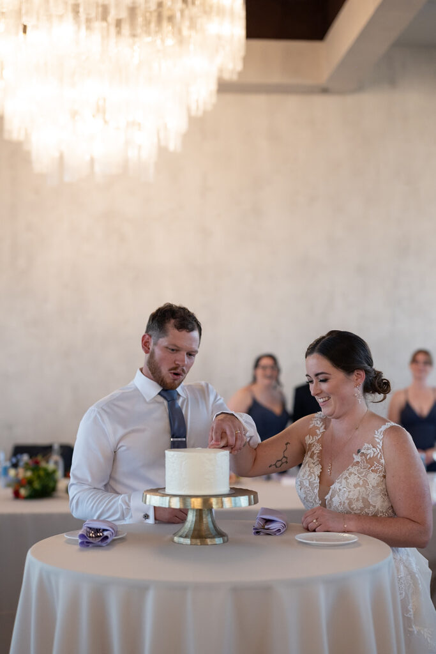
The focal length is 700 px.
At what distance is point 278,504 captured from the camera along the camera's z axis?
12.5 ft

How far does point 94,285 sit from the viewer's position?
272 inches

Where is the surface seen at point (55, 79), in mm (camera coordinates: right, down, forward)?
(-1044, -1593, 4508)

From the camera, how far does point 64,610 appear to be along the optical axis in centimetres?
185

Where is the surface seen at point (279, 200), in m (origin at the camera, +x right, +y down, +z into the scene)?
(0.63, -1.28, 7.11)

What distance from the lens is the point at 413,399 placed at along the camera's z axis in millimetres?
6699

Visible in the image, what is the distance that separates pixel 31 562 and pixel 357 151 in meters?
6.09

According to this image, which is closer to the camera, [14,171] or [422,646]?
[422,646]

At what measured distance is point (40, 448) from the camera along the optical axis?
20.8ft

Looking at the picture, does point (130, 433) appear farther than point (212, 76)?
No

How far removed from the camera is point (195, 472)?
203 cm

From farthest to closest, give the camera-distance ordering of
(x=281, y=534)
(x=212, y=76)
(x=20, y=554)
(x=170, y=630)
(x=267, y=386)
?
(x=267, y=386)
(x=212, y=76)
(x=20, y=554)
(x=281, y=534)
(x=170, y=630)

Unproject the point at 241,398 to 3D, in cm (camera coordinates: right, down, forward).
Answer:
(21, 63, 624)

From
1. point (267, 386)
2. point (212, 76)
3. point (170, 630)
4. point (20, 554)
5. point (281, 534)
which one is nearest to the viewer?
point (170, 630)

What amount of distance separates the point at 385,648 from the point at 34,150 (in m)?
4.06

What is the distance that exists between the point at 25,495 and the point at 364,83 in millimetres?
5448

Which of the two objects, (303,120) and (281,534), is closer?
(281,534)

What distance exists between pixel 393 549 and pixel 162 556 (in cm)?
95

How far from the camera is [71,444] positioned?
22.3 ft

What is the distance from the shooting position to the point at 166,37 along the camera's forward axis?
441cm

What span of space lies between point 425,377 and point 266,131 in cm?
292

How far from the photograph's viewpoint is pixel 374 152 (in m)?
7.25

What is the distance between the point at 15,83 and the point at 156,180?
2.57 metres
